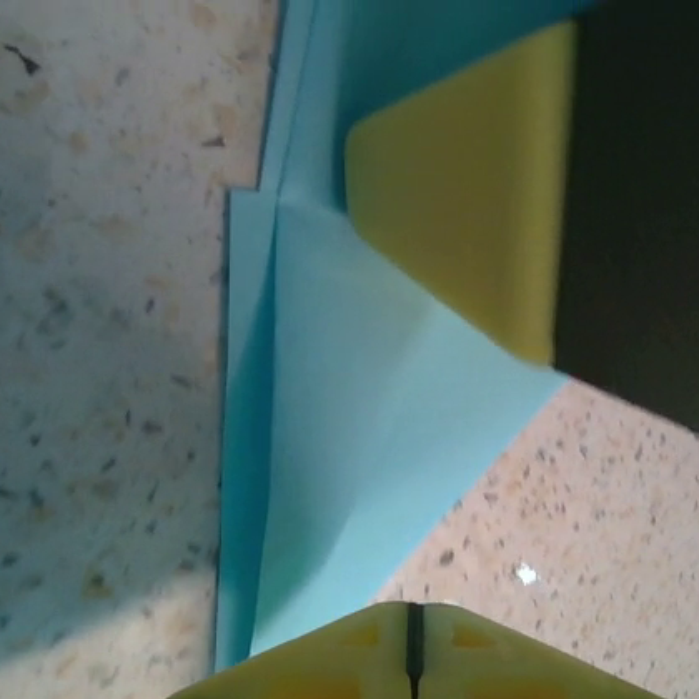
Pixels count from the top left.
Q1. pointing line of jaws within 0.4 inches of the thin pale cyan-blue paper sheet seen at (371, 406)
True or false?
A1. False

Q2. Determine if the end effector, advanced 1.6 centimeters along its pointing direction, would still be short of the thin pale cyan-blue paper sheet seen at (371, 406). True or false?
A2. True

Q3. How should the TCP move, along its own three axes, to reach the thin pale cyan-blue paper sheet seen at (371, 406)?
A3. 0.3 inches left, 0.8 inches up and 1.2 inches forward

